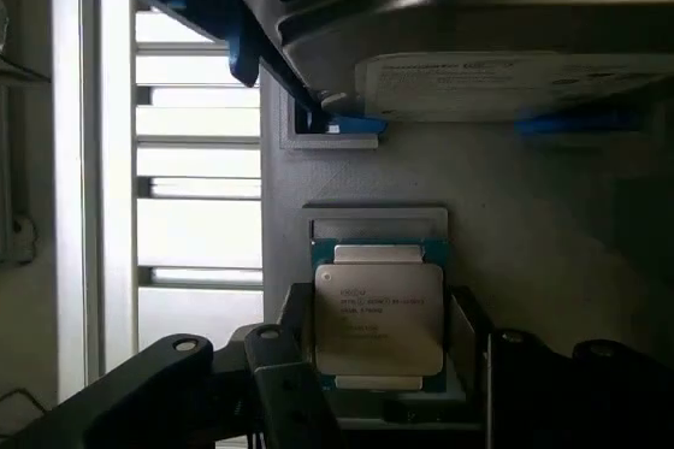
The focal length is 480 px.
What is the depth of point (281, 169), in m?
0.197
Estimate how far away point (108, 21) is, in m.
0.206
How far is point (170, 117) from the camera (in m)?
0.206
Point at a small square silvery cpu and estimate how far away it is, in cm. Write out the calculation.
Location: (379, 301)
Opposite edges: (379, 244), (379, 389)
Size in the image = 389 - 244 = 145 px
True size ≈ 4.3 cm
Depth = focal length · true size / size in the image = 480 · 4.3 / 145 = 14.2 cm
